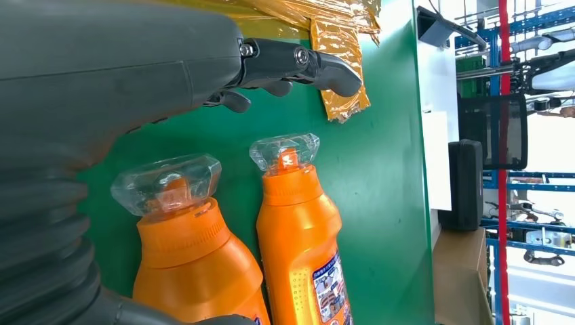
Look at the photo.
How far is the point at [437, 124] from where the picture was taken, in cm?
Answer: 74.1
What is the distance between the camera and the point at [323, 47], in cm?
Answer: 35.7
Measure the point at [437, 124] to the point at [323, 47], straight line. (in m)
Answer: 0.514
